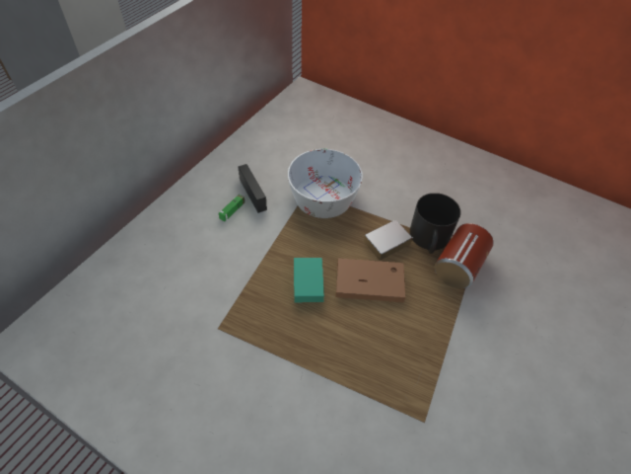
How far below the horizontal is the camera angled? 52 degrees
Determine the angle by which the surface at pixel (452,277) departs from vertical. 0 degrees
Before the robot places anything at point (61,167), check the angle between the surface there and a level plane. 90 degrees
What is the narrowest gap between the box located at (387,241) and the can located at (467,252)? 7 cm
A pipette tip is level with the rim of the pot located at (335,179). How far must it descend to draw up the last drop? 6 cm
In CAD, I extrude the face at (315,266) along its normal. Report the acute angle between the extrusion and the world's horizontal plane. 90 degrees
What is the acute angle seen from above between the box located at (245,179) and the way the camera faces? 29 degrees
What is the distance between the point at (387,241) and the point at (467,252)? 15 cm
